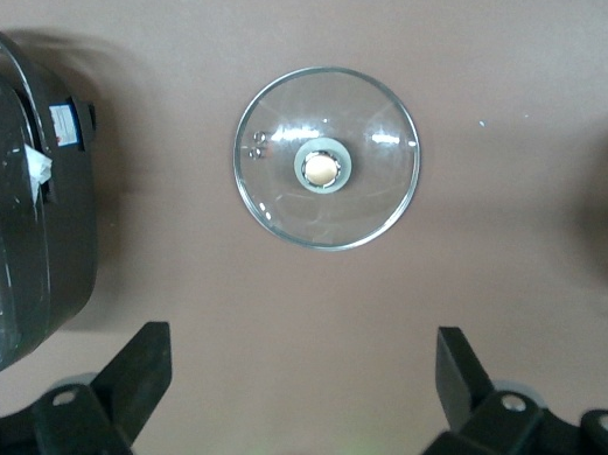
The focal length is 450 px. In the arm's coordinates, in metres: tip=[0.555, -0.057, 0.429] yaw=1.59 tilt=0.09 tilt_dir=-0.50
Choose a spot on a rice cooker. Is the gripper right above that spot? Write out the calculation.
Rice cooker: pixel (14, 233)
Spot straight below the gripper: (339, 178)
Offset right in the image: about -0.316 m
Offset up in the image: about -0.032 m
Image right, in the arm's axes = (cos(yaw), sin(yaw)) = (cos(1.59), sin(1.59)) = (-0.019, 1.000)
Image up, in the arm's axes = (-sin(yaw), cos(yaw)) = (-1.000, -0.019)
Move = offset right * image right + offset up * image up = -0.316 * (-0.019, 1.000) + (-0.032) * (-1.000, -0.019) = (0.038, -0.315) m
New position = tip + move = (0.555, -0.057) + (0.038, -0.315) = (0.593, -0.372) m
Distance to move = sqrt(0.038^2 + (-0.315)^2) = 0.317 m
Lined up (within 0.02 m)? 0.317 >= 0.02, so no
